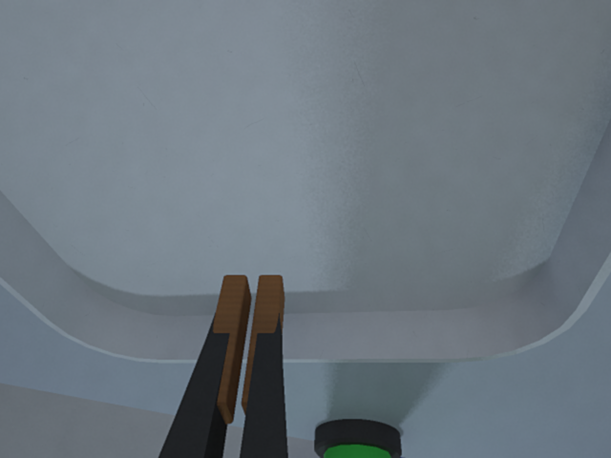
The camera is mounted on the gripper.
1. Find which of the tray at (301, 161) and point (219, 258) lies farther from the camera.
Point (219, 258).
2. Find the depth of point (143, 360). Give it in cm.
Roughly 23.7 cm.
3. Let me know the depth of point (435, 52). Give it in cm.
Roughly 12.7 cm.
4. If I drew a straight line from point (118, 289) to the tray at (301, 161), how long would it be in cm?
Roughly 15.4 cm.
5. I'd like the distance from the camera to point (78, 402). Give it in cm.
Roughly 219.1 cm.
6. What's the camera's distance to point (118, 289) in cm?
Roughly 23.9 cm.
